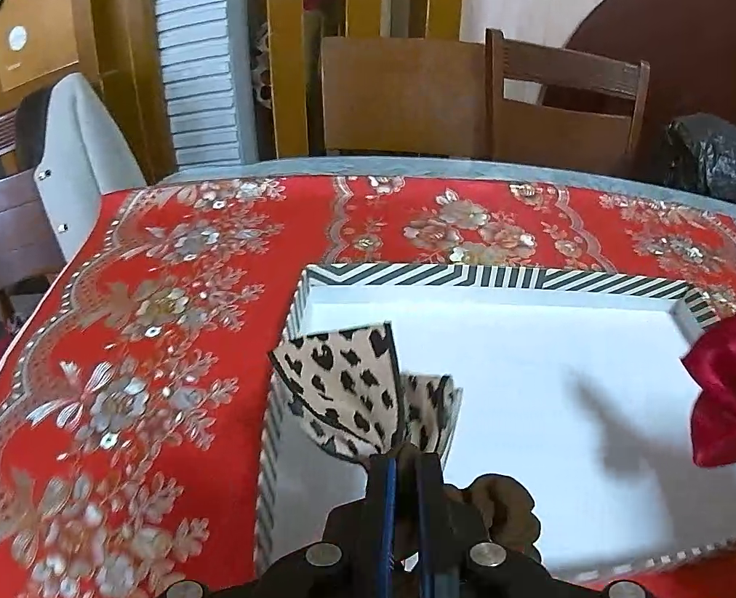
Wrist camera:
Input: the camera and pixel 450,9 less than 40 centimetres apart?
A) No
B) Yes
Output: A
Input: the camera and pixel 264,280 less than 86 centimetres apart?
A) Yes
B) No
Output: A
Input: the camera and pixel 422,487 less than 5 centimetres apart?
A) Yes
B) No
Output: B
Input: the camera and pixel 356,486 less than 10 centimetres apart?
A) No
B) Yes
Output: A
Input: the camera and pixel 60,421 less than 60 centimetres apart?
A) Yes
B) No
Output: A
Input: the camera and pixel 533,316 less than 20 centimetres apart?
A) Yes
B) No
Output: B
